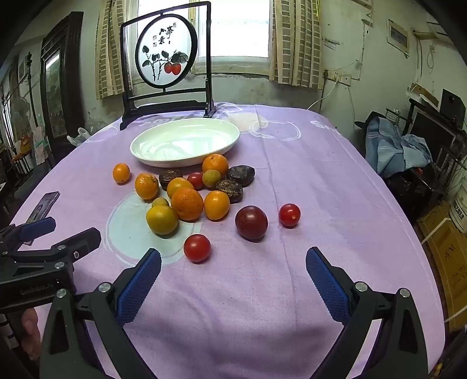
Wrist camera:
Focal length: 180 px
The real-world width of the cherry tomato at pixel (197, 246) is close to 2.9 centimetres.
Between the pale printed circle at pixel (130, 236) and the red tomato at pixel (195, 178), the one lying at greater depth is the red tomato.
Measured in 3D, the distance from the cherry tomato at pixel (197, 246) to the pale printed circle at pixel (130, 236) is 10.6 centimetres.
